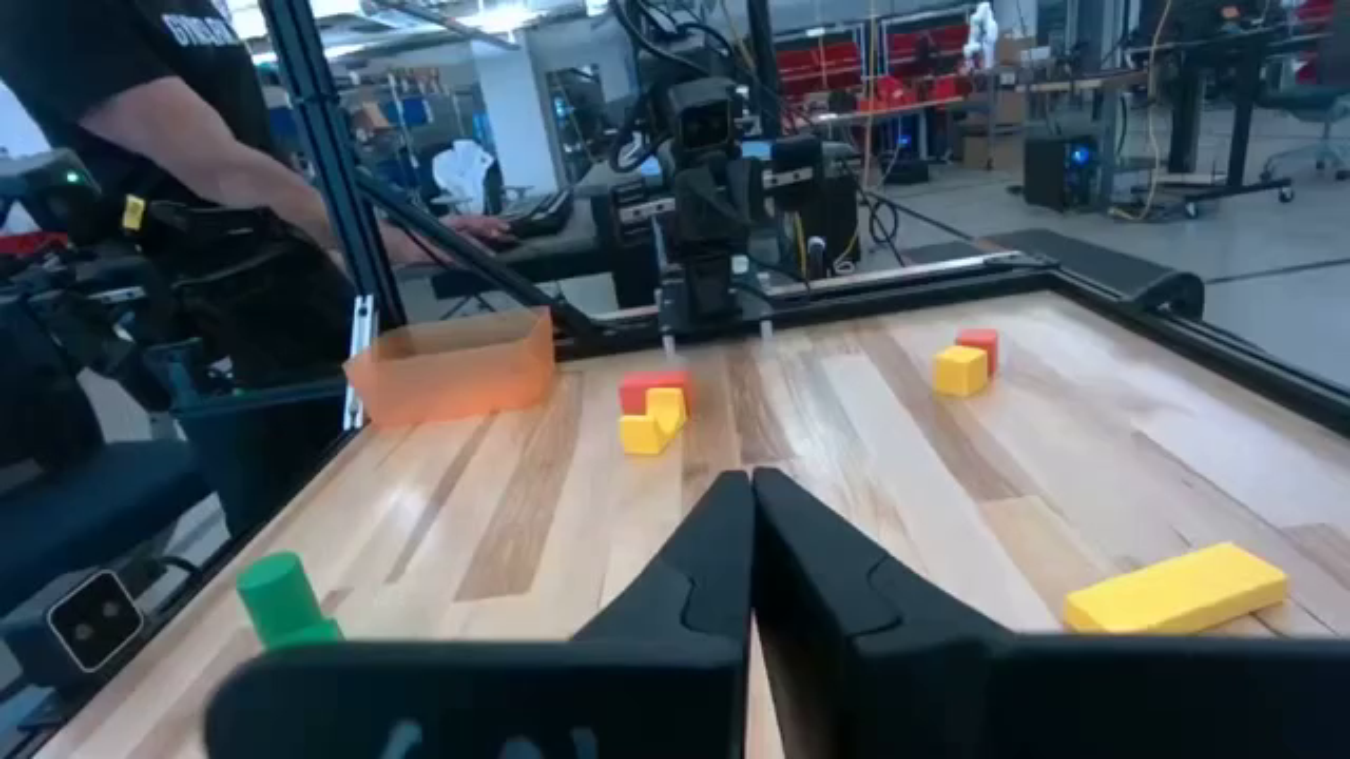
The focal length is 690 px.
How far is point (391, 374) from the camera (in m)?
0.638
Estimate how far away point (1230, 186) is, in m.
3.878
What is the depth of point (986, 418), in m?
0.498
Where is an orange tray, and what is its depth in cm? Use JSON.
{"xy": [460, 367], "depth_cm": 63.5}
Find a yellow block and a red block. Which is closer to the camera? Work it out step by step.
Yellow block: at (962, 361), depth ≈ 52.7 cm
Red block: at (640, 380), depth ≈ 59.4 cm
Compare the depths: 52.7 < 59.4
Answer: yellow block
